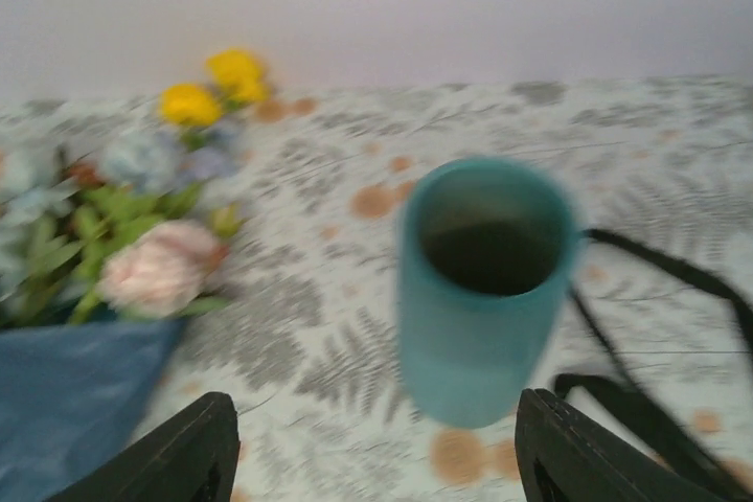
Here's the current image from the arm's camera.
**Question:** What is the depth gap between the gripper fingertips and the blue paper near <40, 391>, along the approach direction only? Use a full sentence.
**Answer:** The forward distance from the fingertips along the gripper's pointing direction to the blue paper is 6.7 inches.

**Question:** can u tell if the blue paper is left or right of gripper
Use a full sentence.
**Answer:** In the photo, the blue paper is found to the left of the gripper.

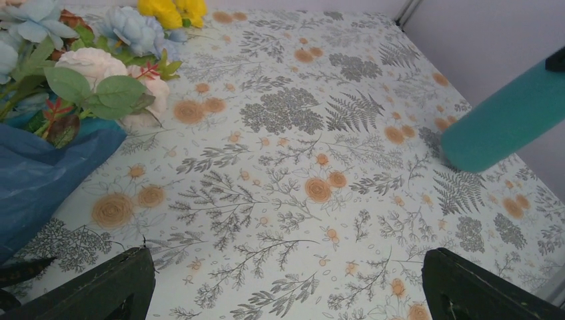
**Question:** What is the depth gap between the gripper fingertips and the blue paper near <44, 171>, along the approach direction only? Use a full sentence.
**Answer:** The forward distance from the fingertips along the gripper's pointing direction to the blue paper is 5.7 inches.

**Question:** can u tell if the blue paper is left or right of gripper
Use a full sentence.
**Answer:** In the photo, the blue paper is found to the left of the gripper.

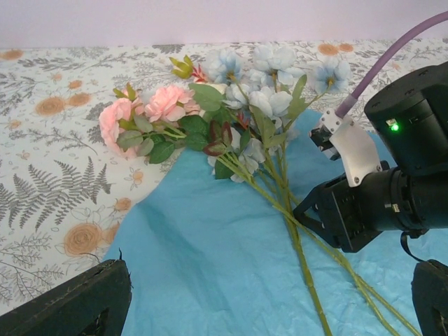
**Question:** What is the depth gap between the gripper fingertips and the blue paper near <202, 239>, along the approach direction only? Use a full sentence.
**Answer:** The forward distance from the fingertips along the gripper's pointing direction to the blue paper near <202, 239> is 8.4 inches.

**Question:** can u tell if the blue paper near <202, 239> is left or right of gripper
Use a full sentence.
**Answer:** In the photo, the blue paper near <202, 239> is found to the left of the gripper.

